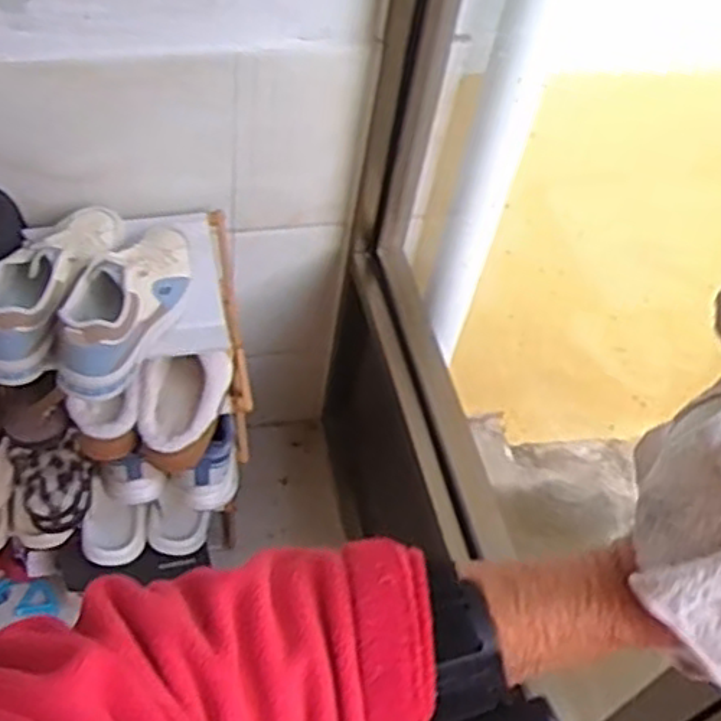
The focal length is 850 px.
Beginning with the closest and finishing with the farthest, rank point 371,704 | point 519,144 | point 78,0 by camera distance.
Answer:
point 371,704, point 78,0, point 519,144

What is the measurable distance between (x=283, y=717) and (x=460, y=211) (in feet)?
3.311

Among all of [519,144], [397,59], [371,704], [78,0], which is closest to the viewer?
[371,704]

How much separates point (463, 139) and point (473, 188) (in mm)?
77

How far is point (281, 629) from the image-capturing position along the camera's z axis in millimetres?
326

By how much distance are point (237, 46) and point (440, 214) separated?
43.5cm

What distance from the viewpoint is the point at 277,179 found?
1203mm

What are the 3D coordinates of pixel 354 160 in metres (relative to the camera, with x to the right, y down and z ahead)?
(-0.011, -0.283, 1.214)

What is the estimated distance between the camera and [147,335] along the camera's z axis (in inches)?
40.34

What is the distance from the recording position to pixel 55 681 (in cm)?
27.7

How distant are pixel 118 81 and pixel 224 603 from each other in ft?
2.858

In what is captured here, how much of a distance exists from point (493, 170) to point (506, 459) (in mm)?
847

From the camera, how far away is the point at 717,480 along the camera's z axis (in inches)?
12.66

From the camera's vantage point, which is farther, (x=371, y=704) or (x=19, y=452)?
(x=19, y=452)

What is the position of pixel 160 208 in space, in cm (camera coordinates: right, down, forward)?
(-28.4, -21.6, 118.9)

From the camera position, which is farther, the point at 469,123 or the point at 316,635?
the point at 469,123

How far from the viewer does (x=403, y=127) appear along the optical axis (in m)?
1.135

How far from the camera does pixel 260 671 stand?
32.0 cm

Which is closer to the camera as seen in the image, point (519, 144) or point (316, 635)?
point (316, 635)

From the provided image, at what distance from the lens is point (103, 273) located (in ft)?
3.207

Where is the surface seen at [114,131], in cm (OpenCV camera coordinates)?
(-32.3, -30.0, 109.2)

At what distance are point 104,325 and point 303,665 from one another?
2.184 ft

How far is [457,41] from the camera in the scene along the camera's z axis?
1.106 metres
